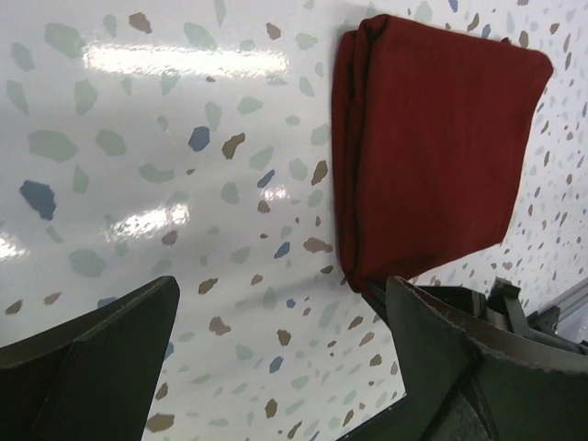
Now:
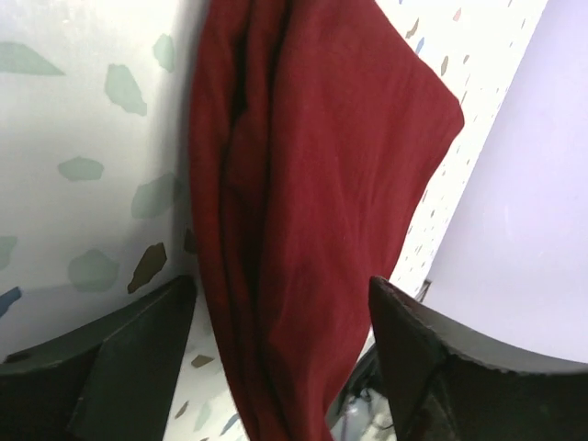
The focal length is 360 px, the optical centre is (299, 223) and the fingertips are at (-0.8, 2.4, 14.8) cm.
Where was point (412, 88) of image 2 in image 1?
[483, 61]
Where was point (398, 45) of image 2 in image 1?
[458, 39]
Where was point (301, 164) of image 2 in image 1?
[382, 119]
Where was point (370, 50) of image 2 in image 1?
[430, 50]
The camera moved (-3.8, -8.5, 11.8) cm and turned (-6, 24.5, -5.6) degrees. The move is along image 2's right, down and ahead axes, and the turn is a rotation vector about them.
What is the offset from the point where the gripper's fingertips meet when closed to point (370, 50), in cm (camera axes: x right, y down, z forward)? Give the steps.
In image 1: (430, 50)
Lens distortion: small
With the camera's turn undone = (430, 50) rotated by (6, -24.5, 5.6) degrees = (291, 21)
Disparity in x = 291 - 370 = -79 px
Pixels from centre = 291 - 299 = -8 px
Depth = (focal length * move right - pixels from centre * move ahead) / disparity = (360 * (-3.8) - (-8) * 11.8) / (-79) = (-1368 - (-94.4)) / (-79) = -1273.6 / (-79) = 16.1 cm
Right of the camera = (x - centre x) * depth / focal length = (370 - 299) * 16.1 / 360 = 3.2 cm
Down from the camera = (y - centre y) * depth / focal length = (50 - 223) * 16.1 / 360 = -7.7 cm
Offset = (right, down, depth) - fingertips = (3.2, -7.7, 16.1) - (-0.8, 2.4, 14.8) = (4.0, -10.1, 1.3) cm
If I closed now, would that point be between the fingertips? no
